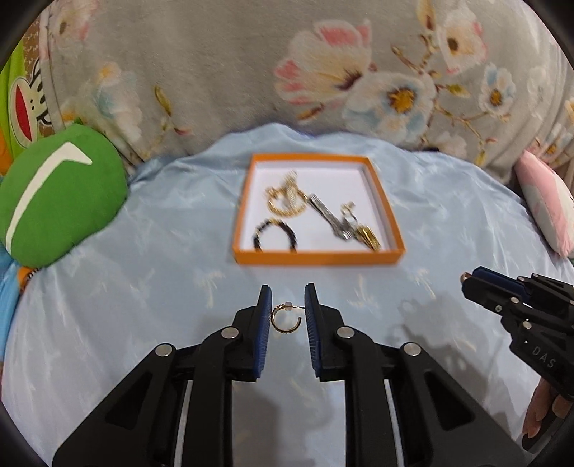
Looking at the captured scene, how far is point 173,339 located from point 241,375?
16.9 cm

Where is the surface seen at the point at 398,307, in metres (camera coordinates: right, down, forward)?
(0.125, 0.083, 0.216)

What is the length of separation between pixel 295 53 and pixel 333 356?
409 mm

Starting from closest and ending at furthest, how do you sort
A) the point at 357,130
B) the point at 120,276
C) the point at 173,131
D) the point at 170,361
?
1. the point at 170,361
2. the point at 120,276
3. the point at 173,131
4. the point at 357,130

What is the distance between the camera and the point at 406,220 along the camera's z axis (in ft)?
1.05

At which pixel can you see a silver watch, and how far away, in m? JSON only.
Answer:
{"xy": [332, 219], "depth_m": 0.305}

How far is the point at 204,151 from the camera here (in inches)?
14.93

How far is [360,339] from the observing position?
7.1 centimetres

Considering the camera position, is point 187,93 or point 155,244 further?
point 187,93

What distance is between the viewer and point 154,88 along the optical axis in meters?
0.29

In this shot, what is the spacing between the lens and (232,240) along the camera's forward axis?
0.945ft

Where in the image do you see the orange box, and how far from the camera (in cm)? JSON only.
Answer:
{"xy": [316, 257], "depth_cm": 24.6}

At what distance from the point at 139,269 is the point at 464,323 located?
42.2cm

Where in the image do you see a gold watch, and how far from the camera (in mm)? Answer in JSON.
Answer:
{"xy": [370, 237], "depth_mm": 278}

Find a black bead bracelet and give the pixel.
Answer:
(274, 234)

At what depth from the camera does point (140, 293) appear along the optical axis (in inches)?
8.57

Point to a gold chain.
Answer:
(285, 203)

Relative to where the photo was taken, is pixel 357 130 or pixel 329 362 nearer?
pixel 329 362

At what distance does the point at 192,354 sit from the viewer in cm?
6.7

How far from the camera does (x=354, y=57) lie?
0.29 m

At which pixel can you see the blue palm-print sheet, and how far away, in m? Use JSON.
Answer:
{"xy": [108, 305], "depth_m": 0.197}

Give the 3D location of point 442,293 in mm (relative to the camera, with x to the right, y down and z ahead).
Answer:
(198, 76, 223)

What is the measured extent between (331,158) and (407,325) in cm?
29.5
